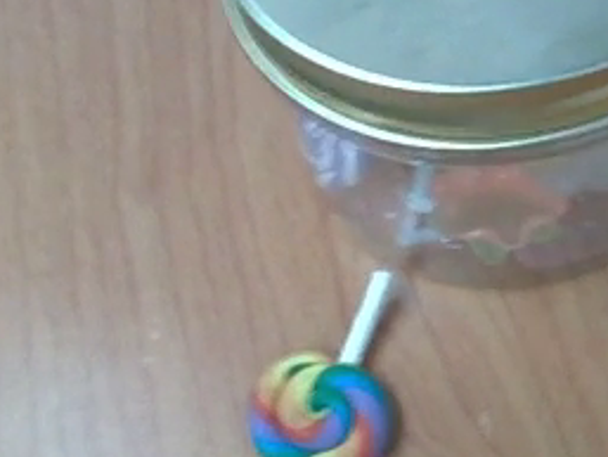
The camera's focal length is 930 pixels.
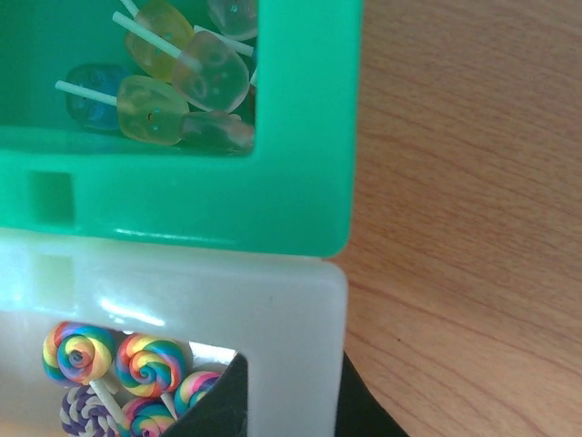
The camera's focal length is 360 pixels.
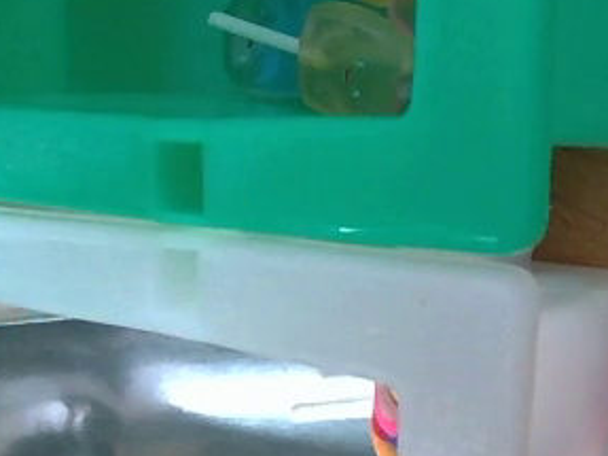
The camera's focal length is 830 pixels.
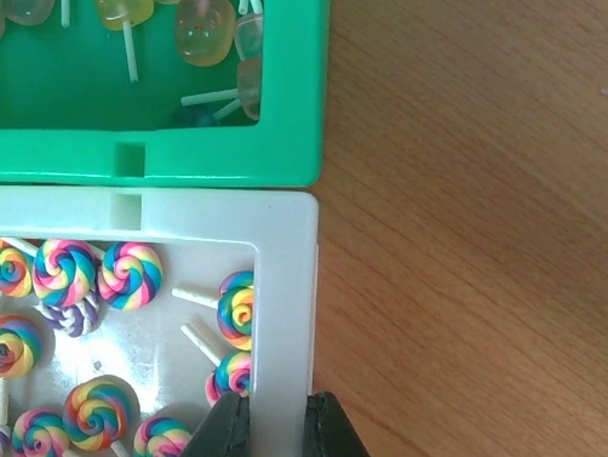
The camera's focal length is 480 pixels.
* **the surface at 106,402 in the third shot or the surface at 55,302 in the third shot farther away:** The surface at 106,402 in the third shot.
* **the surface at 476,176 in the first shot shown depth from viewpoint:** 13.9 cm.
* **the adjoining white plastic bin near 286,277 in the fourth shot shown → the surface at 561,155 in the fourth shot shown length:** 10.9 cm.
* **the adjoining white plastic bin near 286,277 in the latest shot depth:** 8.0 cm.
